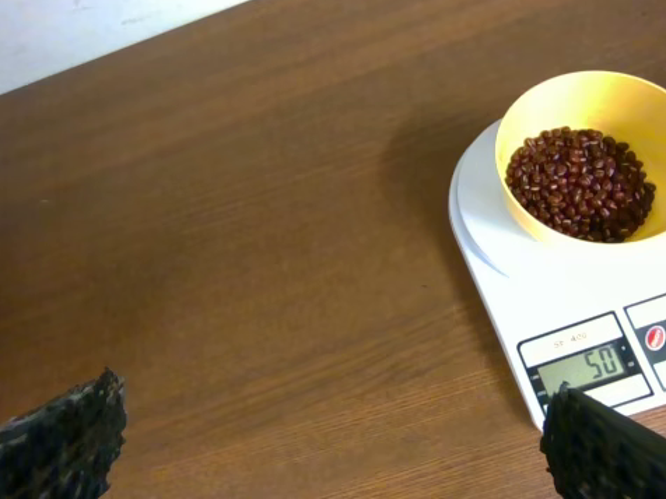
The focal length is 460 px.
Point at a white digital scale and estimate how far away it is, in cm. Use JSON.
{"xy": [628, 323], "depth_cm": 29.3}
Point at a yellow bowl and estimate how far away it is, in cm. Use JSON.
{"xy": [607, 101], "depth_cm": 29.6}
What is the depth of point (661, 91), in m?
0.274
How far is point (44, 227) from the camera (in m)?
0.431
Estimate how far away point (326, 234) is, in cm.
37.6
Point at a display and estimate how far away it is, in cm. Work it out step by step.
Position in the image: (595, 365)
Endpoints: (542, 382), (618, 357)
Span in the image = √((618 − 542)² + (382 − 357)²) = 80 px
True span ≈ 5.1 cm
Depth = focal length × true span / span in the image = 460 × 5.1 / 80 = 29.3 cm
